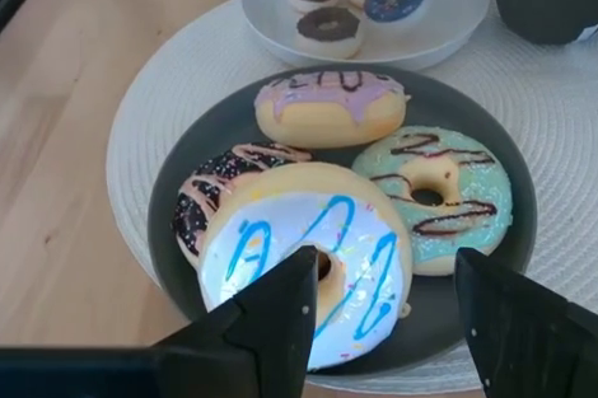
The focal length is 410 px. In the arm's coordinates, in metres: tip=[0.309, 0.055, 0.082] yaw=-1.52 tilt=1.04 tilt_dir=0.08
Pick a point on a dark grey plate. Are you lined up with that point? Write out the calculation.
Dark grey plate: pixel (173, 179)
Where the gripper would land if lowered vertically: (385, 361)
Error right in the image ~ -0.108 m
Error up in the image ~ 0.096 m
Image right, in the arm's axes = (cos(yaw), sin(yaw)) = (cos(-1.52), sin(-1.52)) = (0.051, -0.999)
Image up, in the arm's axes = (-sin(yaw), cos(yaw)) = (0.999, 0.051)
Move = error right * image right + error up * image up = -0.108 * (0.051, -0.999) + 0.096 * (0.999, 0.051) = (0.090, 0.113) m
New position = tip + move = (0.309, 0.055) + (0.090, 0.113) = (0.399, 0.168) m
Distance to move = sqrt(0.090**2 + 0.113**2) = 0.144 m
Lined up (within 0.02 m)? 0.144 >= 0.02, so no
